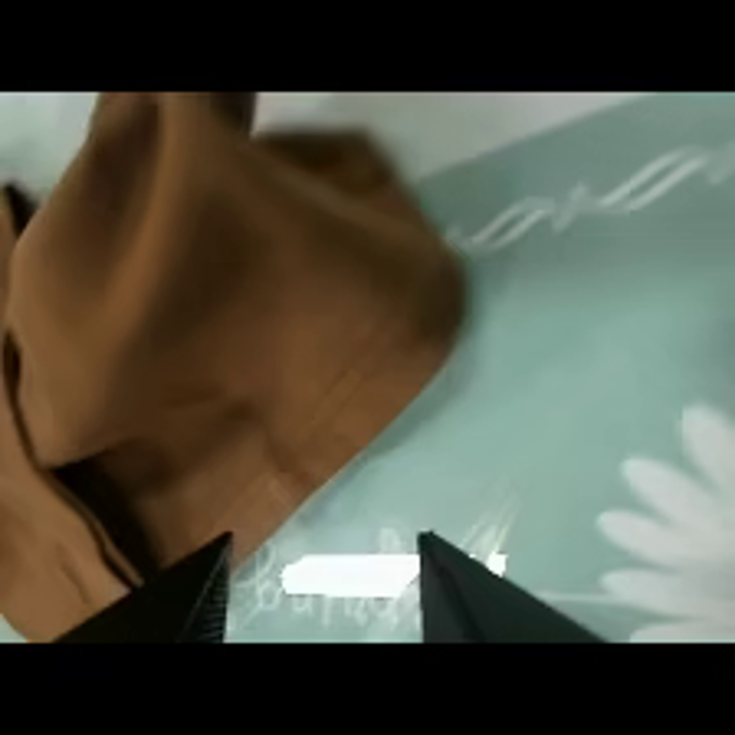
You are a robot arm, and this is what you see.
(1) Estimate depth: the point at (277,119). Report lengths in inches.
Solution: 8.9 inches.
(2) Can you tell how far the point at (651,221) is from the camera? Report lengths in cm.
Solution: 18.1 centimeters.
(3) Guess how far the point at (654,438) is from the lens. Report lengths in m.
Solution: 0.204 meters.
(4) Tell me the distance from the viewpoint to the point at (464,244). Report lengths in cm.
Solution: 21.0 centimeters.
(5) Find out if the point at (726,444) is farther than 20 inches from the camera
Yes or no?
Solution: No.
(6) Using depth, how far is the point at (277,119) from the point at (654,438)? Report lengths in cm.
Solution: 14.2 centimeters.
